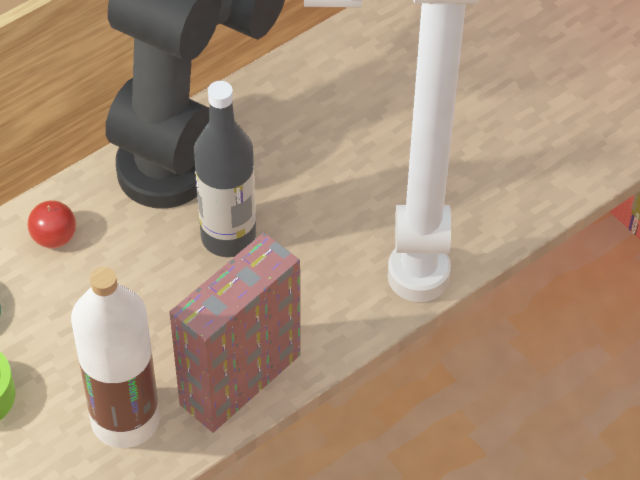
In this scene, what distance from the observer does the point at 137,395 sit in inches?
85.56

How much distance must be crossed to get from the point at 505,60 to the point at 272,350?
65.0 centimetres

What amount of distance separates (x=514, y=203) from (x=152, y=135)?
511 millimetres

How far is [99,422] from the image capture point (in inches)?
87.57

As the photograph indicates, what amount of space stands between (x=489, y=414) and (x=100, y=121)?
32.70 inches

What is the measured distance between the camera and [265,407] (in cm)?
229.6

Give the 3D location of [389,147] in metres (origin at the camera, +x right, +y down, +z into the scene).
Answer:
(0.099, -0.131, 2.550)

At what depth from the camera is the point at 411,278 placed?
237.3cm

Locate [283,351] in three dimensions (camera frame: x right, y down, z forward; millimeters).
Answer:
(-47, 142, 2292)

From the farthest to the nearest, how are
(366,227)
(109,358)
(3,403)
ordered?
(366,227) > (3,403) > (109,358)

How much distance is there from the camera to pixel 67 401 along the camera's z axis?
229.9cm

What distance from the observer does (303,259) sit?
7.983 ft

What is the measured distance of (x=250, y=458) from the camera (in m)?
3.009

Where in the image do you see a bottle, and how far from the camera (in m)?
[225, 178], 2.295 m

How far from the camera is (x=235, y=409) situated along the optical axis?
7.488 feet

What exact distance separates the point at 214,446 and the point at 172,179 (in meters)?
0.407

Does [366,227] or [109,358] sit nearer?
[109,358]

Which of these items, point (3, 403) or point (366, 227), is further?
point (366, 227)
